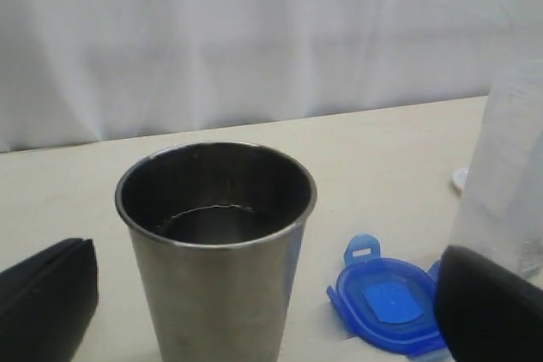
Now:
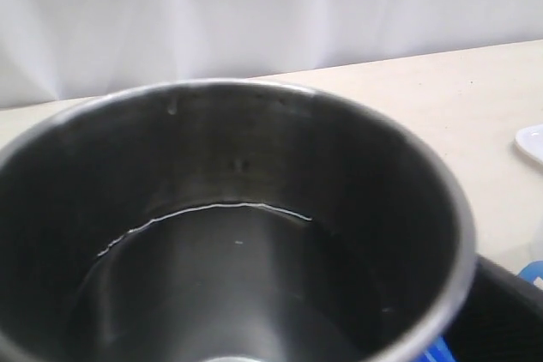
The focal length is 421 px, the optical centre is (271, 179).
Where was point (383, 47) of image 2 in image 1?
[360, 101]
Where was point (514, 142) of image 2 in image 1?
[451, 179]
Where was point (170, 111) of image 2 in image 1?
[195, 156]
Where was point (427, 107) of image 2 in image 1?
[389, 150]
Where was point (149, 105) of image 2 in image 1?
[184, 152]
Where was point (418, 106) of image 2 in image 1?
[381, 149]
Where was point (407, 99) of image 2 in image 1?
[373, 144]
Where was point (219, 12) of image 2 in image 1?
[226, 75]
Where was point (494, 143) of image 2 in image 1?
[436, 179]
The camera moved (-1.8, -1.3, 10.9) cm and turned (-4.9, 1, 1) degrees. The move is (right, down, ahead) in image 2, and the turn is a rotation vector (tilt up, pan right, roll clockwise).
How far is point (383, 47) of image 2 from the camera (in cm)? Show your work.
In image 1: (360, 101)
Lens distortion: small
With the camera's turn undone = (360, 101) rotated by (4.9, -1, -1) degrees = (352, 62)
Parallax in x = 352 - 383 = -31 px
Pixels from centre = 352 - 271 = 81 px
Depth = (focal length · move right - pixels from centre · move ahead) / parallax = (421 · (-1.8) - 81 · 10.9) / (-31) = (-757.8 - 882.9) / (-31) = -1640.7 / (-31) = 52.9 cm
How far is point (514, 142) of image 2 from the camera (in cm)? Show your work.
In image 1: (451, 179)
Lens distortion: small
With the camera's turn undone = (451, 179) rotated by (4.9, -1, -1) degrees = (443, 140)
Parallax in x = 443 - 514 = -71 px
Pixels from centre = 443 - 271 = 172 px
Depth = (focal length · move right - pixels from centre · move ahead) / parallax = (421 · (-1.8) - 172 · 10.9) / (-71) = (-757.8 - 1874.8) / (-71) = -2632.6 / (-71) = 37.1 cm
